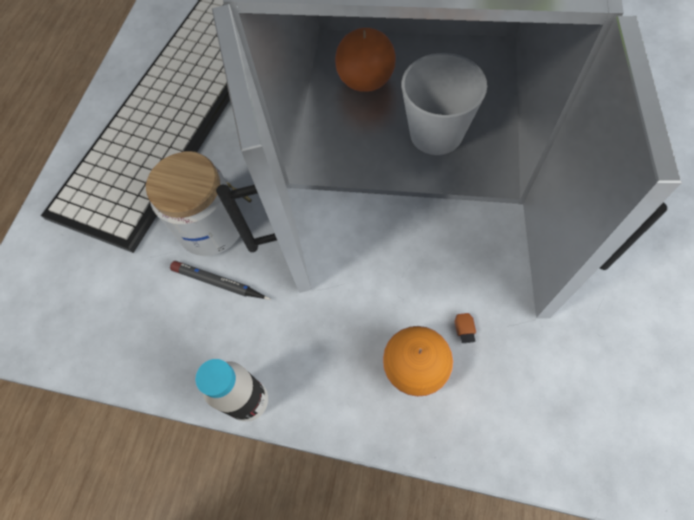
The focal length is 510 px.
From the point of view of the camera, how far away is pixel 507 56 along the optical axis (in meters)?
0.674

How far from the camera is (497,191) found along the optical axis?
1.934 feet

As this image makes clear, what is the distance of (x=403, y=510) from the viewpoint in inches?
43.09

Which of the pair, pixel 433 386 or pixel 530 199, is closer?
pixel 433 386

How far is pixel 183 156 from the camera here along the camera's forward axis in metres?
0.523

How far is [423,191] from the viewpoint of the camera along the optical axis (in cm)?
59.6

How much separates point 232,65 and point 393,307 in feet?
0.980

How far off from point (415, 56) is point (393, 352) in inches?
16.59

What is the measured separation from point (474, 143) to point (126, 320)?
0.456 metres

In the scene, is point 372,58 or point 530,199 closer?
point 530,199

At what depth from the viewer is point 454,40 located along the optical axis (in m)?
0.693

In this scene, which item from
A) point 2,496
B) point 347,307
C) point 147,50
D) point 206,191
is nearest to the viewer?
point 206,191

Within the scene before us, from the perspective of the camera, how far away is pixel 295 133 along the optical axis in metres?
0.620

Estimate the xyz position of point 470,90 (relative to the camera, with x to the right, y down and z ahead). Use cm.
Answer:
(14.2, -19.5, 58.3)

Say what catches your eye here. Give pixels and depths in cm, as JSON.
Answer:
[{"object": "jar", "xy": [191, 203], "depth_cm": 49.9}, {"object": "keyboard", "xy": [147, 136], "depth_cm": 65.0}, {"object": "marker", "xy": [215, 280], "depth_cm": 56.1}, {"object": "bottle", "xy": [232, 389], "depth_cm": 41.9}]

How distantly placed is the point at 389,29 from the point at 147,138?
35.8 centimetres

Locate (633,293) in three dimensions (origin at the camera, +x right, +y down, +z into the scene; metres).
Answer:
(0.305, 0.036, 0.538)

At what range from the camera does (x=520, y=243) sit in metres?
0.570
